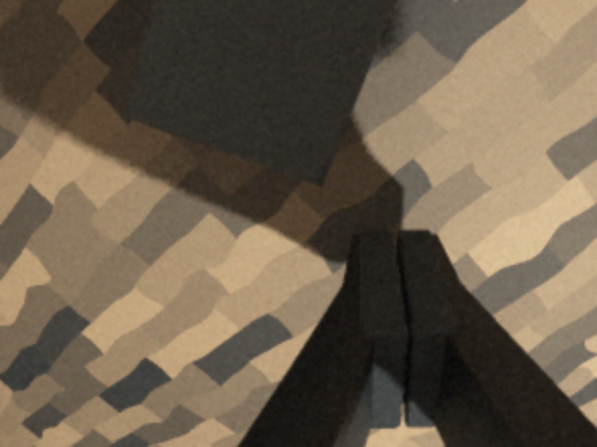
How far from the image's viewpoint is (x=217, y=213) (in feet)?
0.48

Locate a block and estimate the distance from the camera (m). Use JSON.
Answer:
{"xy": [258, 43], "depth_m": 0.083}

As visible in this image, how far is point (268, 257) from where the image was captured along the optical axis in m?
0.15

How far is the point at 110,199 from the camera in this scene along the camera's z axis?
0.15 meters

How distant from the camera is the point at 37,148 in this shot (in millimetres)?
144

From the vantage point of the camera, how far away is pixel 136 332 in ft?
0.58

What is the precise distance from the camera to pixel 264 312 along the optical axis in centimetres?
16.4

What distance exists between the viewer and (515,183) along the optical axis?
0.433 feet

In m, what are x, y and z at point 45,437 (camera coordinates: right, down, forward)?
(-0.129, 0.111, 0.228)

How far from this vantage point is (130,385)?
19.3 cm

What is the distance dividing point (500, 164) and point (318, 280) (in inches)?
2.48

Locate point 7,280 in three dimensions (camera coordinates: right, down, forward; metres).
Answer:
(-0.110, 0.024, 0.174)
